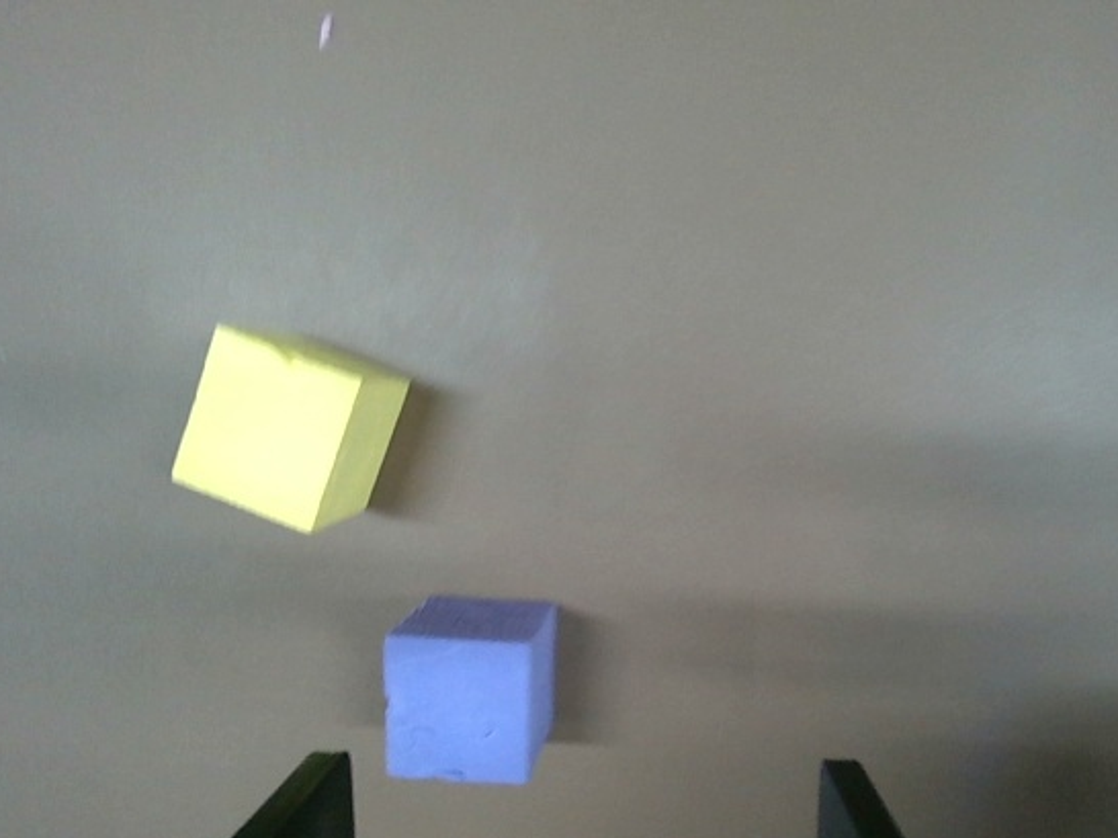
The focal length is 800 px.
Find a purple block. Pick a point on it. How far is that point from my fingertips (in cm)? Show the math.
Where the fingertips would meet: at (587, 800), depth ≈ 16.4 cm
Purple block: at (469, 687), depth ≈ 31.7 cm
Ahead = object depth − fingertip depth = 31.7 − 16.4 = 15.3 cm
Right of the fingertips ≈ -5.6 cm
Down from the fingertips ≈ 1.2 cm
Total distance = √(ahead² + right² + down²) = √(15.3² + (-5.6)² + 1.2²) = 16.3 cm
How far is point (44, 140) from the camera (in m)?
0.343
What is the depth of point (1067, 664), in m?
0.364
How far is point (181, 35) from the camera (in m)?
0.335
